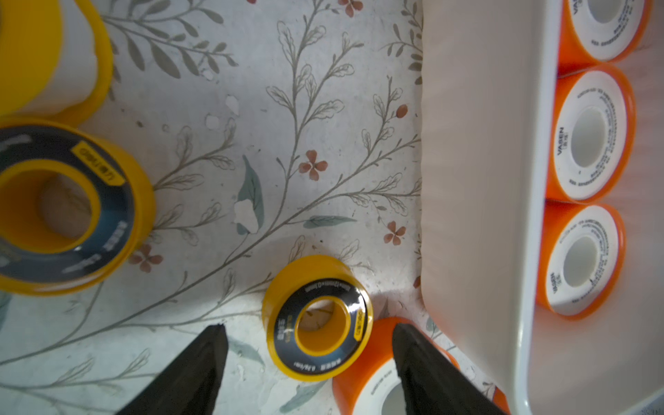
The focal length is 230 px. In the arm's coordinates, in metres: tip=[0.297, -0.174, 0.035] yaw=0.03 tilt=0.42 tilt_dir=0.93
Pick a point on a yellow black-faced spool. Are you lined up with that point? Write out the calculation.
Yellow black-faced spool: pixel (49, 264)
Going straight down, the gripper lands at: (307, 315)
Gap right in the image ≈ -0.089 m
Gap up in the image ≈ 0.035 m
Image right, in the arm's axes = (cos(yaw), sin(yaw)) = (cos(0.03), sin(0.03)) = (1.000, 0.030)
Image up, in the arm's axes = (-sin(yaw), cos(yaw)) = (-0.030, 1.000)
Move = gap right × image right + gap up × image up = -0.089 × (1.000, 0.030) + 0.035 × (-0.030, 1.000) = (-0.090, 0.032) m
Goal = tip + move = (0.297, -0.174) + (-0.090, 0.032) = (0.207, -0.142) m
Length of the move = √((-0.090)² + 0.032²) = 0.096 m
Lined up (within 0.02 m)? 0.096 ≥ 0.02, so no
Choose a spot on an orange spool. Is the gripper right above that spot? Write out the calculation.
Orange spool: pixel (582, 251)
Going straight down, the gripper lands at: (307, 315)
Gap right in the image ≈ 0.184 m
Gap up in the image ≈ 0.013 m
Image right, in the arm's axes = (cos(yaw), sin(yaw)) = (cos(0.03), sin(0.03)) = (1.000, 0.030)
Image up, in the arm's axes = (-sin(yaw), cos(yaw)) = (-0.030, 1.000)
Move = gap right × image right + gap up × image up = 0.184 × (1.000, 0.030) + 0.013 × (-0.030, 1.000) = (0.184, 0.019) m
Goal = tip + move = (0.297, -0.174) + (0.184, 0.019) = (0.481, -0.155) m
Length of the move = √(0.184² + 0.019²) = 0.185 m
Lined up (within 0.02 m)? 0.185 ≥ 0.02, so no
